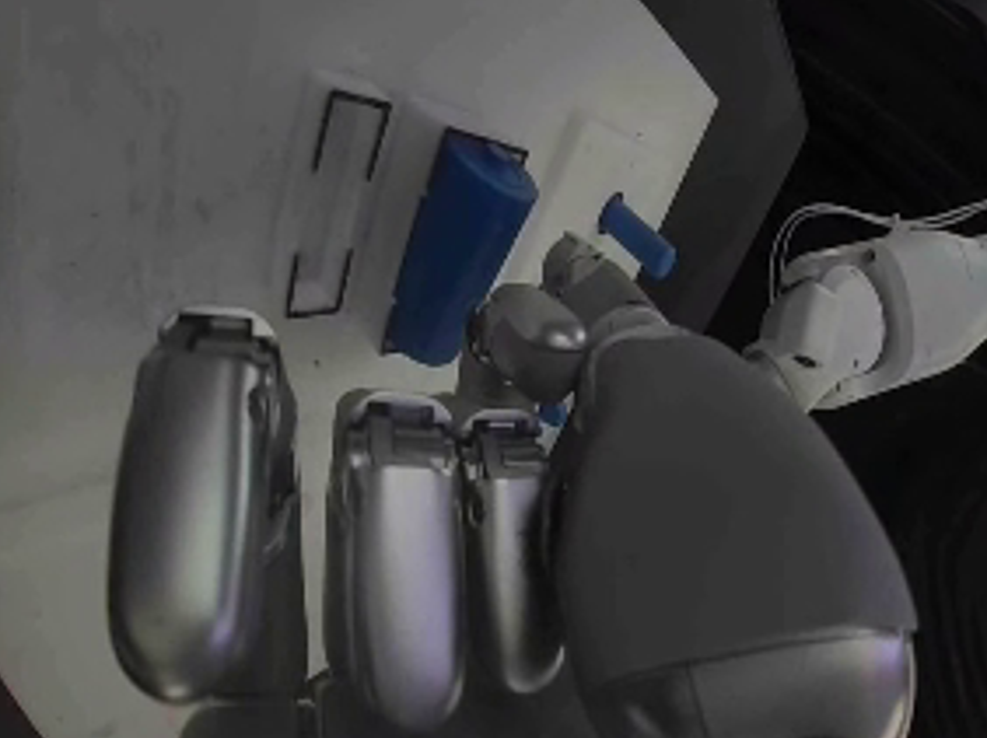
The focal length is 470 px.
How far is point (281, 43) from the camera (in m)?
0.095
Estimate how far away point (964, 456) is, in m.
0.940
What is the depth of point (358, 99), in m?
0.109
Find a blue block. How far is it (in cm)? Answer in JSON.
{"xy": [477, 201], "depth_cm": 13.4}
